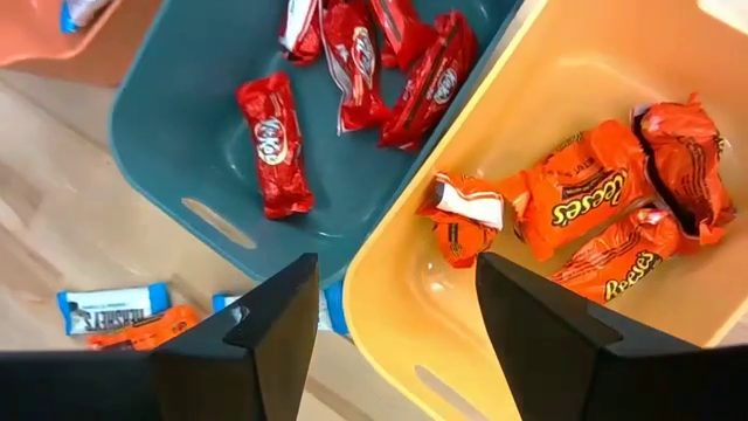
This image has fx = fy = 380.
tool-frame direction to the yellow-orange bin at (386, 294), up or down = down
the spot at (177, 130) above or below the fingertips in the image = above
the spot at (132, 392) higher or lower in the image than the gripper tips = lower
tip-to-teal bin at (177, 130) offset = left by 0.122 meters, up by 0.022 meters, forward by 0.121 meters
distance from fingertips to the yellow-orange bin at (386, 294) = 0.090 meters
